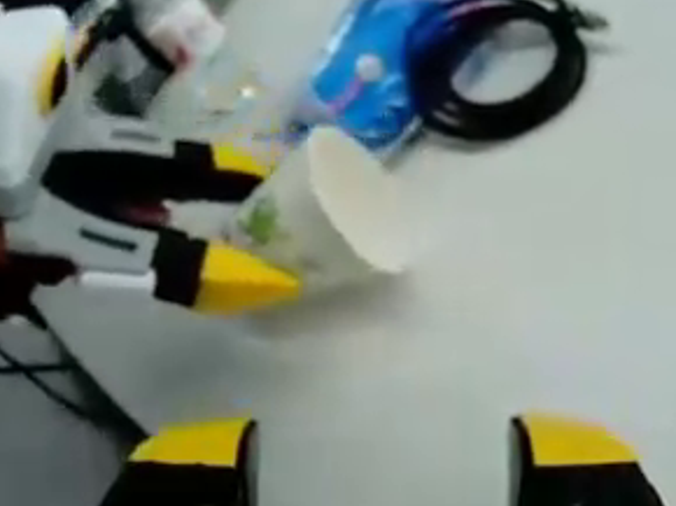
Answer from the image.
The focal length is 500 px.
Judging by the image, how wide do you think the paper cup is, in mm? A rough figure will do.
about 66 mm

In terms of depth, which comes first from the camera: the blue plastic packet or the paper cup?
the paper cup

